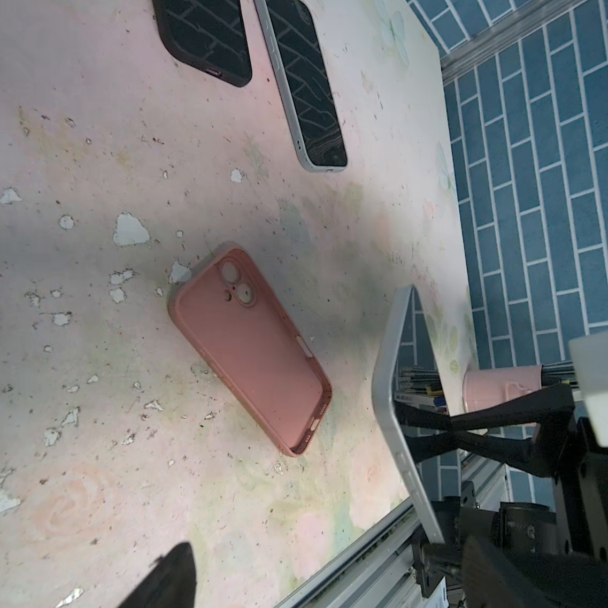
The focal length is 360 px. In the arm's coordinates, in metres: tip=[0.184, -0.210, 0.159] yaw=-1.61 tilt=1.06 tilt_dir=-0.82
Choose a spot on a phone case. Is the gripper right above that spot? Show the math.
Phone case: at (230, 316)
Spot straight below the gripper: (96, 494)
Gap right in the picture ≈ 0.071 m
Gap up in the picture ≈ 0.103 m
Picture right, in the arm's axes = (cos(yaw), sin(yaw)) = (cos(-1.61), sin(-1.61)) = (-0.039, -0.999)
Picture up, in the arm's axes = (-sin(yaw), cos(yaw)) = (0.999, -0.039)
Move = gap right × picture right + gap up × picture up = 0.071 × (-0.039, -0.999) + 0.103 × (0.999, -0.039) = (0.100, -0.075) m
Target = tip + move = (0.184, -0.210) + (0.100, -0.075) = (0.284, -0.285) m
Distance to move = √(0.100² + (-0.075)²) = 0.125 m
Lined up (within 0.02 m)? 0.125 ≥ 0.02, so no
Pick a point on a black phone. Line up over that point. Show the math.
Black phone: at (201, 29)
Spot straight below the gripper: (96, 494)
Gap right in the picture ≈ 0.028 m
Gap up in the picture ≈ 0.288 m
Picture right, in the arm's axes = (cos(yaw), sin(yaw)) = (cos(-1.61), sin(-1.61)) = (-0.039, -0.999)
Picture up, in the arm's axes = (-sin(yaw), cos(yaw)) = (0.999, -0.039)
Move = gap right × picture right + gap up × picture up = 0.028 × (-0.039, -0.999) + 0.288 × (0.999, -0.039) = (0.287, -0.039) m
Target = tip + move = (0.184, -0.210) + (0.287, -0.039) = (0.471, -0.249) m
Distance to move = √(0.287² + (-0.039)²) = 0.290 m
Lined up before moving (within 0.02 m)? 0.290 ≥ 0.02, so no
